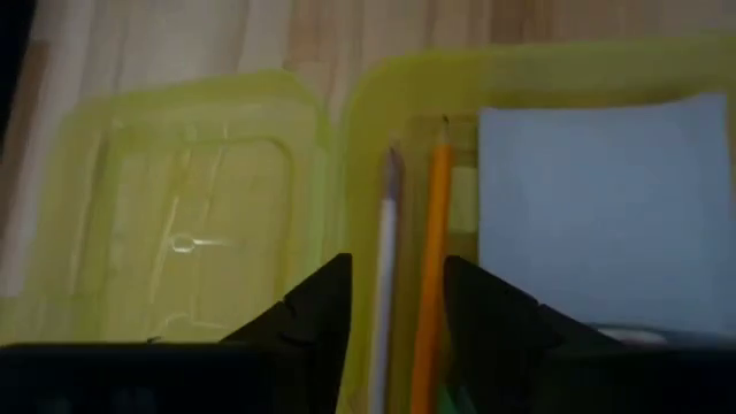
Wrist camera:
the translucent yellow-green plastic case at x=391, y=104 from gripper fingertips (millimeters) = 79
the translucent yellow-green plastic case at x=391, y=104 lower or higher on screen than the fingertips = higher
